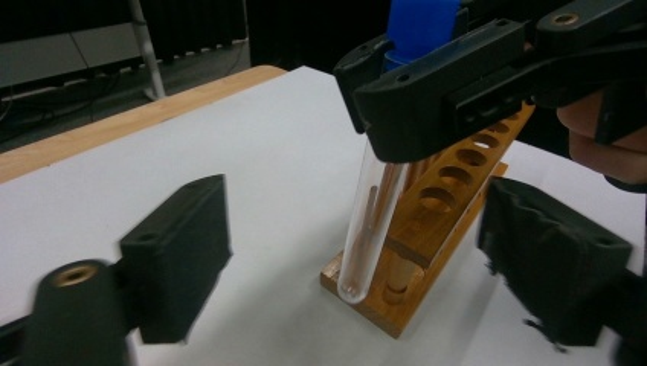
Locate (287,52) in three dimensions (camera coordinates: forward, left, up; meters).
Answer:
(1.333, 0.146, 0.529)

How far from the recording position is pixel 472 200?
8.07 inches

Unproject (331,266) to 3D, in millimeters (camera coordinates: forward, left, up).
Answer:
(246, -6, -61)

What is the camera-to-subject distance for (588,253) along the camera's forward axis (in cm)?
6.1

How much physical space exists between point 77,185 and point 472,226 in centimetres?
37.9

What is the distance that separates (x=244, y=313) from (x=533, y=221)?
202 millimetres

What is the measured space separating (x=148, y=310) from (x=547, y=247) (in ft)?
0.282

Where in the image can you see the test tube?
(363, 229)

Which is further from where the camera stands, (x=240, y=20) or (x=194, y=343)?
(x=240, y=20)

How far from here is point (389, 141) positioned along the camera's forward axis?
0.273ft

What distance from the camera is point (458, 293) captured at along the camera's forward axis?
0.250 meters

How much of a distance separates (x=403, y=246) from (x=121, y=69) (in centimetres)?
229.9

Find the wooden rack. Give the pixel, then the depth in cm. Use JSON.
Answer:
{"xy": [449, 206], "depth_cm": 20.5}

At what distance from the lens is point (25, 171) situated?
359 millimetres

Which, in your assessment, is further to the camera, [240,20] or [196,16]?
[240,20]

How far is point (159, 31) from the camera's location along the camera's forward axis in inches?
79.15

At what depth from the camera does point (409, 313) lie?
0.724 ft

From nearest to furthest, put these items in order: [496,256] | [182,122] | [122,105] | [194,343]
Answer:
[496,256] → [194,343] → [182,122] → [122,105]

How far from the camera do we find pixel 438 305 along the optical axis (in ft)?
0.793
